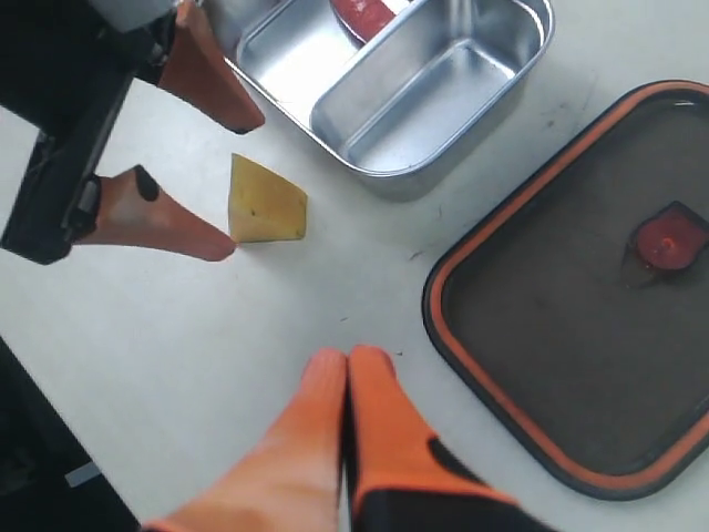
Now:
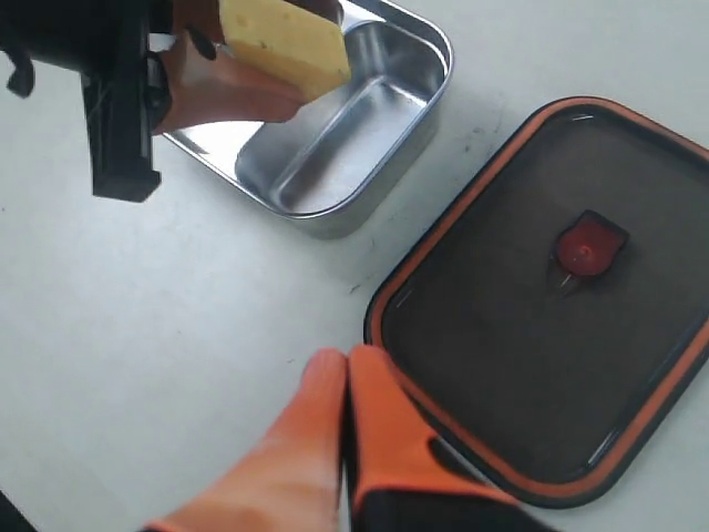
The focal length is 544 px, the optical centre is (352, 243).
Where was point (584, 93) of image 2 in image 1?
[686, 77]
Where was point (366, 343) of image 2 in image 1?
[424, 310]
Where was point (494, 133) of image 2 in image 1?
[581, 111]
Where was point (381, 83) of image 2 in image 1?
[466, 47]
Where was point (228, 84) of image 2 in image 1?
moved
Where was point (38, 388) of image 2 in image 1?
[94, 315]
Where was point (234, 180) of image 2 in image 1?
[309, 129]
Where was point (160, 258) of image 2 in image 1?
[222, 203]
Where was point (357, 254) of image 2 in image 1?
[422, 221]
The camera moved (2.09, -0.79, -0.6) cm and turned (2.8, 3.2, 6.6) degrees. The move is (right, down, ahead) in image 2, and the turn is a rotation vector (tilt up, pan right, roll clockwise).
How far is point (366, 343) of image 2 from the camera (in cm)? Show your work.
Same point in image 1: (424, 310)
Lens distortion: small
Without the rotation = (424, 310) rotated by (-2.8, -3.2, -6.6) degrees = (402, 330)
Shift in x = 402 - 366 = 36 px
Pixels from centre = 402 - 352 = 50 px
Depth = (focal length * move right - pixels from centre * move ahead) / shift = (544 * 2.09 - 50 * (-0.6)) / 36 = (1136.96 - (-30)) / 36 = 1166.96 / 36 = 32.4 cm
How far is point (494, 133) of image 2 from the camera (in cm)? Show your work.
Same point in image 1: (581, 111)
Lens distortion: small
Without the rotation = (581, 111) rotated by (-2.8, -3.2, -6.6) degrees = (529, 118)
Shift in x = 529 - 494 = 35 px
Pixels from centre = 529 - 352 = 177 px
Depth = (focal length * move right - pixels from centre * move ahead) / shift = (544 * 2.09 - 177 * (-0.6)) / 35 = (1136.96 - (-106.2)) / 35 = 1243.16 / 35 = 35.5 cm
